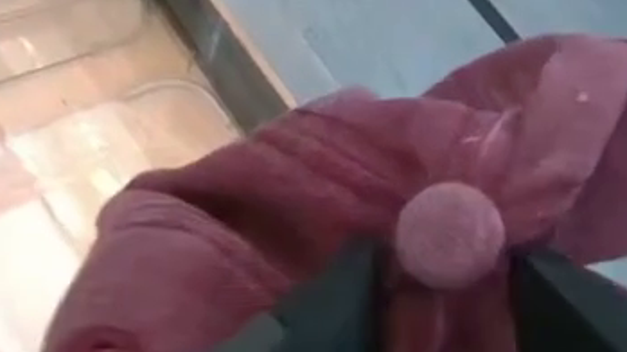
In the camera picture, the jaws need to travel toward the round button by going up.
